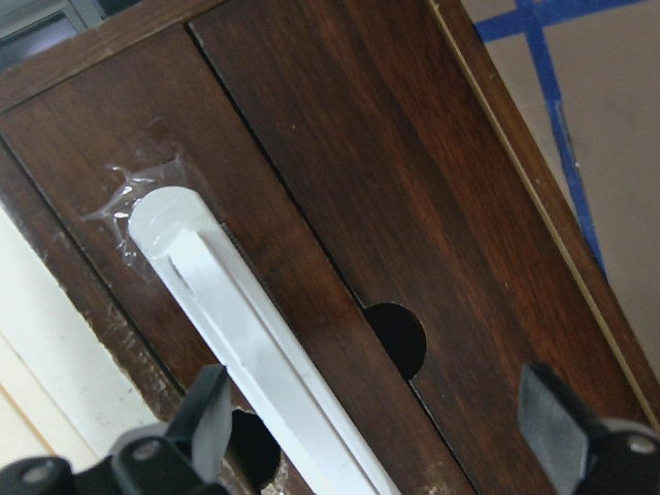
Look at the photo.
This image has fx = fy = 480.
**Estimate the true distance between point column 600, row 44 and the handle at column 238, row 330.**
Estimated: 6.5 in.

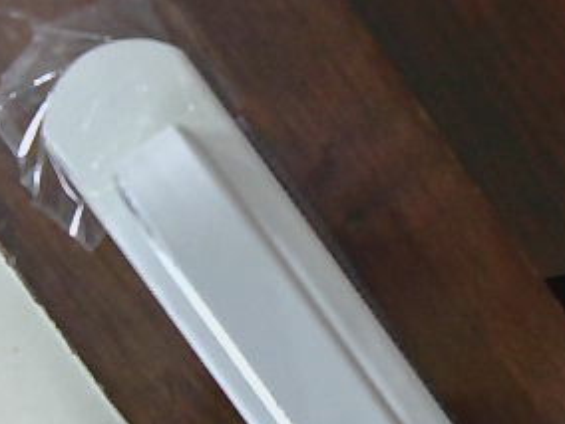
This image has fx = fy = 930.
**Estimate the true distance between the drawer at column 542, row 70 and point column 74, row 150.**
Estimated: 4.8 in.

